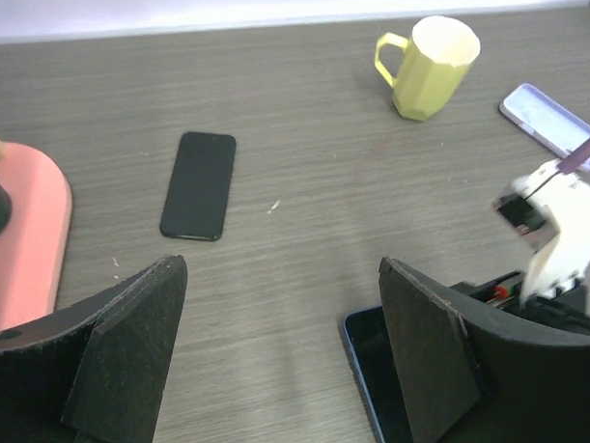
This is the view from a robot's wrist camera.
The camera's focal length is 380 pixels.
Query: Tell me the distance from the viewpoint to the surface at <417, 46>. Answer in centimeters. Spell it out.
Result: forty-four centimetres
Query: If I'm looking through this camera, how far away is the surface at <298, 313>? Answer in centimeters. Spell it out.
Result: forty centimetres
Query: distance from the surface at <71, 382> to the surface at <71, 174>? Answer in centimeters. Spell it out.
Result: forty-five centimetres
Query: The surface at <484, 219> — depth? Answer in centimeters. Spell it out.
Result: forty-seven centimetres
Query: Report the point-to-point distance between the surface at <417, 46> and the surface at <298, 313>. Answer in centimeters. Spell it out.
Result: thirty-three centimetres
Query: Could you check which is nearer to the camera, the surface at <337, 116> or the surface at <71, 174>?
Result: the surface at <71, 174>
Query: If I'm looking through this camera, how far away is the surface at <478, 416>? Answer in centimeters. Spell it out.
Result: eight centimetres
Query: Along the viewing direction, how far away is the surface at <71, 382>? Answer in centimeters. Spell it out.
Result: seven centimetres
